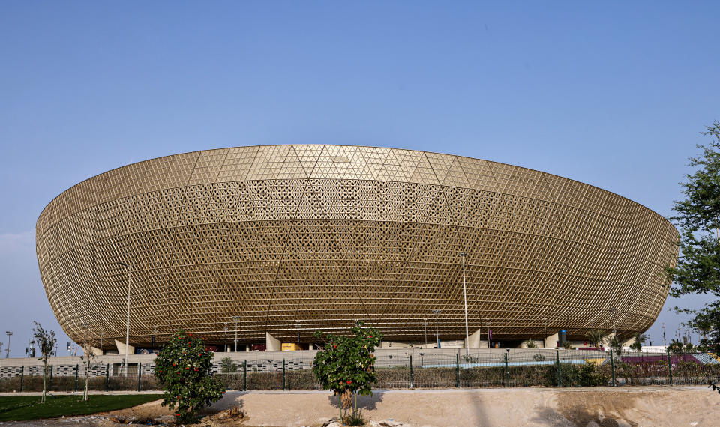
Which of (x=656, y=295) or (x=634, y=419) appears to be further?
(x=656, y=295)

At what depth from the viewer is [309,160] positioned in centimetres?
4625

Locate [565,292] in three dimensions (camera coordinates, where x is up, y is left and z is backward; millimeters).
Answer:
(-7206, -18682, -54625)

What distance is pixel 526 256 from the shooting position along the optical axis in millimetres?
51125

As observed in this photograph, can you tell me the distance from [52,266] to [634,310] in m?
59.5

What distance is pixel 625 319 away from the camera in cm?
6291

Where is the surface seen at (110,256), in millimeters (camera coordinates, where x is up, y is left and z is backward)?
(-3665, 21192, -50969)

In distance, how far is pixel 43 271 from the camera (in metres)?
61.7

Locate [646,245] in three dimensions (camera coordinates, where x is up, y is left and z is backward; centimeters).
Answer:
(-330, -2958, -6200)

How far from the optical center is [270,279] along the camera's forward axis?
47.2 metres

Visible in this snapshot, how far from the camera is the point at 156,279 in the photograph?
162ft

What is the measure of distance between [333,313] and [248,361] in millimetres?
10664

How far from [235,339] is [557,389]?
35923mm

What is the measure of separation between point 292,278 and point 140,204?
14275mm

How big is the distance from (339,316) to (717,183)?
40844 mm

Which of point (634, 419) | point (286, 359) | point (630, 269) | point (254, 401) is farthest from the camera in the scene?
point (630, 269)

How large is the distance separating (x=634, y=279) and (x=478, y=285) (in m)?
21.2

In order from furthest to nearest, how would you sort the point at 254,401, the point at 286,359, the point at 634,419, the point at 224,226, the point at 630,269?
the point at 630,269
the point at 224,226
the point at 286,359
the point at 254,401
the point at 634,419

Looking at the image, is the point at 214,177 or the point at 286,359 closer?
the point at 286,359

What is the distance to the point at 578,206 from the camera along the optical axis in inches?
2137

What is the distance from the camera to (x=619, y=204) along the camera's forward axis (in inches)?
2285

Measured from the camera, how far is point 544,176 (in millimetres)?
52188

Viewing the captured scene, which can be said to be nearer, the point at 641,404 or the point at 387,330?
the point at 641,404
